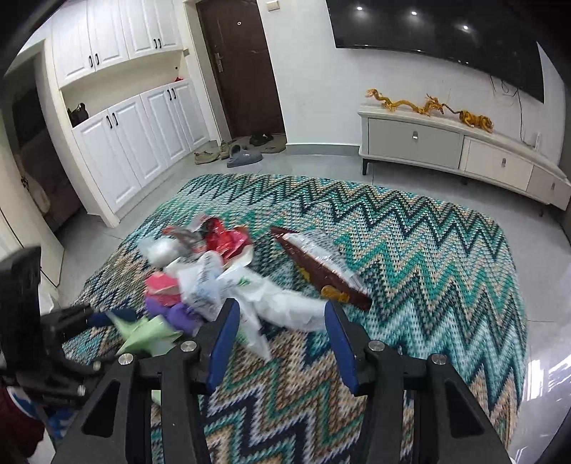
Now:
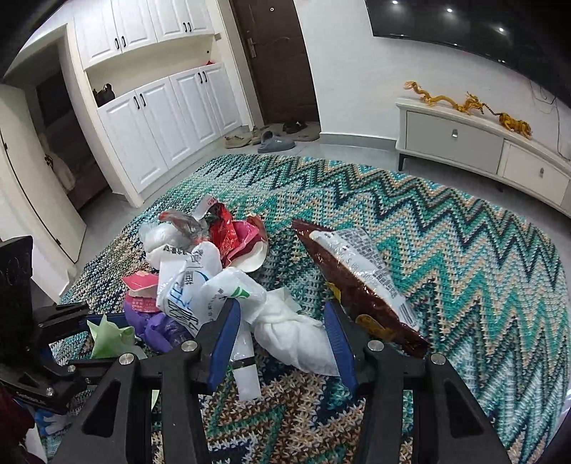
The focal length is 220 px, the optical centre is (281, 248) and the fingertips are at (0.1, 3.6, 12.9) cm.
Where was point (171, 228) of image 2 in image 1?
[172, 241]
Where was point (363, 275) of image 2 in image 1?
[321, 259]
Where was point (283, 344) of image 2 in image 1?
[279, 308]
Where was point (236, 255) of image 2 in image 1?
[230, 256]
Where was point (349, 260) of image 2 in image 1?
[311, 250]
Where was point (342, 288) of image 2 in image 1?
[310, 271]
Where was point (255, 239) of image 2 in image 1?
[244, 243]
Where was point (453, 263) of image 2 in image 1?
[395, 248]
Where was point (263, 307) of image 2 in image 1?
[262, 287]
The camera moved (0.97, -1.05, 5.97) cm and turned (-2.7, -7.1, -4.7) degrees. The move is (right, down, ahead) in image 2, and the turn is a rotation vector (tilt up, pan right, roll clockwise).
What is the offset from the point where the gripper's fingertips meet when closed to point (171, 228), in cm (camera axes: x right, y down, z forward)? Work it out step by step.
Same point in image 1: (172, 241)
Lens distortion: small
With the camera's turn undone = (172, 241) rotated by (2.7, 7.1, 4.7) degrees = (205, 224)
Disparity in x = 205 - 171 = 34 px
Pixels from centre = 205 - 281 = -76 px
Depth = (focal length × move right - pixels from centre × move ahead) / disparity = (220 × 0.97 - (-76) × 5.97) / 34 = (213.4 - (-453.72)) / 34 = 667.12 / 34 = 19.6 cm
Right of the camera ≈ -10.8 cm
Down from the camera ≈ -2.0 cm
From the fingertips = (right, down, depth) - fingertips = (-10.8, -2.0, 19.6) - (0.1, 3.6, 12.9) = (-10.9, -5.6, 6.7) cm
Between the fingers? no
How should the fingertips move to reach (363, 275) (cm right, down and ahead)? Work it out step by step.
Same point in image 1: (321, 259)
Lens distortion: small
With the camera's turn undone = (321, 259) rotated by (2.7, 7.1, 4.7) degrees = (349, 253)
Disparity in y = 253 - 275 = -22 px
Pixels from centre = 253 - 248 = 5 px
Depth = (focal length × move down - pixels from centre × move ahead) / disparity = (220 × (-1.05) - 5 × 5.97) / (-22) = (-231 - 29.85) / (-22) = -260.85 / (-22) = 11.9 cm
Right of the camera ≈ 4.7 cm
Down from the camera ≈ 1.5 cm
From the fingertips = (right, down, depth) - fingertips = (4.7, 1.5, 11.9) - (0.1, 3.6, 12.9) = (4.6, -2.1, -1.0) cm
Between the fingers? no
